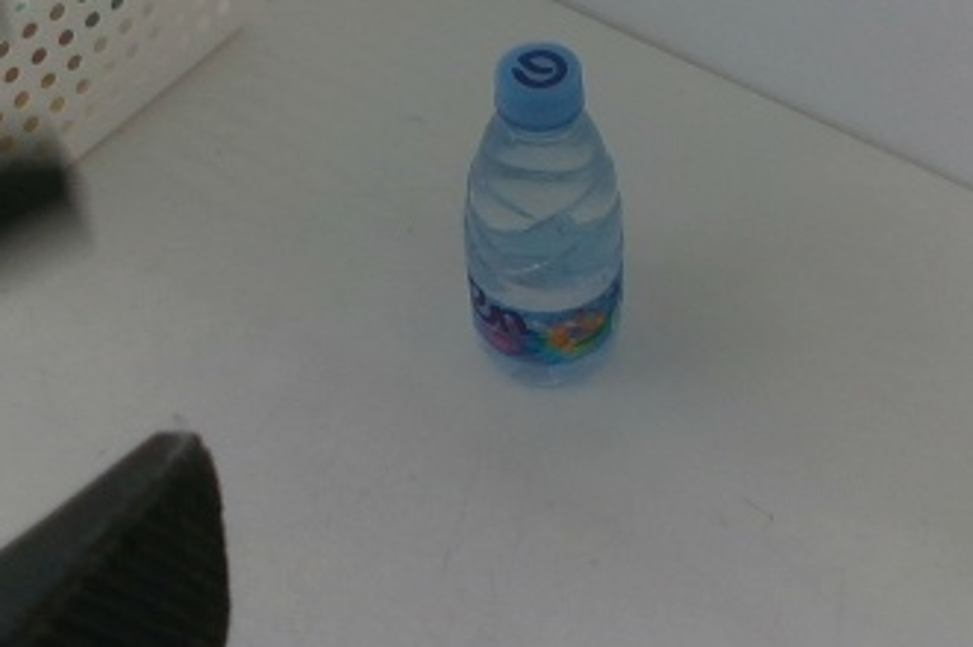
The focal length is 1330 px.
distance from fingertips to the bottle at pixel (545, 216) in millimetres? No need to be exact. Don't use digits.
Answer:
Three hundred seventy-nine millimetres.
